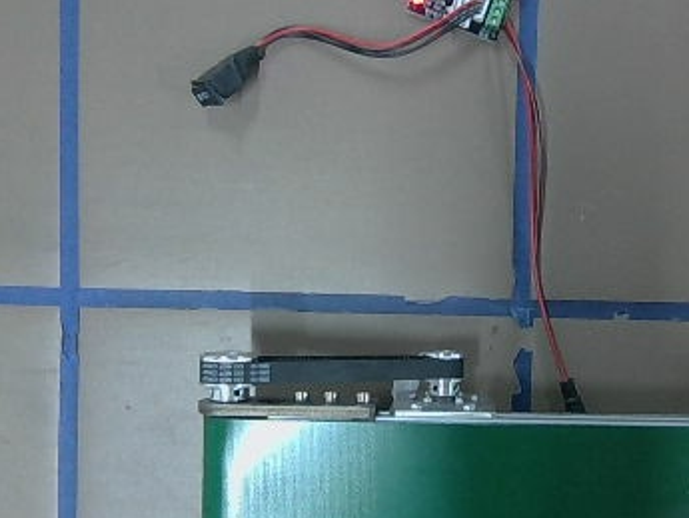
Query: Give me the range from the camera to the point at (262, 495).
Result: about 42.8 centimetres
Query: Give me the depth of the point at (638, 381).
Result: about 47.9 centimetres
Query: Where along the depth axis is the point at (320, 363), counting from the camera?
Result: about 44.0 centimetres
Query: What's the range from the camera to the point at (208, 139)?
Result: about 50.2 centimetres
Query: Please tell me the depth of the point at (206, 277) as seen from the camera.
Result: about 50.3 centimetres
